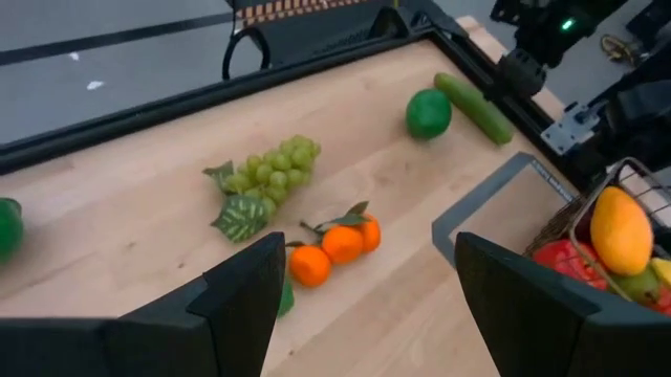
Would pushing the mango at (621, 228) to the right, as seen from the camera, move it toward the green ball-shaped fruit at (430, 108)?
no
Listing them left to right as the camera sees them, which should I name first, the mango at (621, 228) or the green ball-shaped fruit at (430, 108)?
the green ball-shaped fruit
